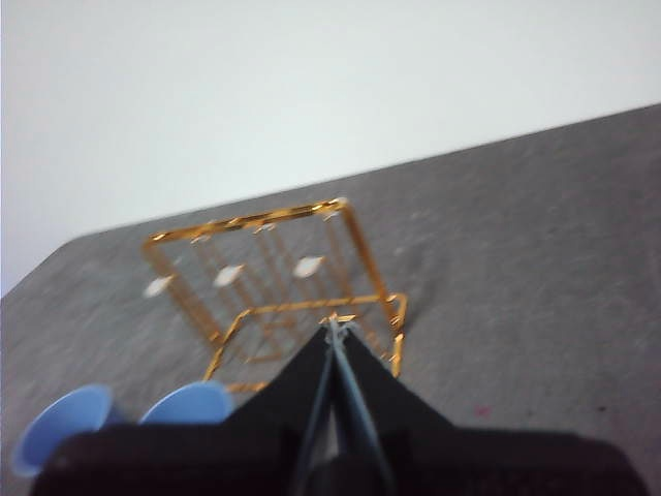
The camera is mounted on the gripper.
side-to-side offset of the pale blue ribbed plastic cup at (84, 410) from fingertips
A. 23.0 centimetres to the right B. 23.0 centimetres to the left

B.

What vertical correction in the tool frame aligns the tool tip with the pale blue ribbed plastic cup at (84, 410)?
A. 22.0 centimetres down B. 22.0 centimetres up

A.

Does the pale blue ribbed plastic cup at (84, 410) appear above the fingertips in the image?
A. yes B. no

B.

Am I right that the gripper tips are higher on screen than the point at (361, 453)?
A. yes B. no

A.

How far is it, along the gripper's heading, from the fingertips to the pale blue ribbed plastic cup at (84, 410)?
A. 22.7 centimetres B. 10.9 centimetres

A.

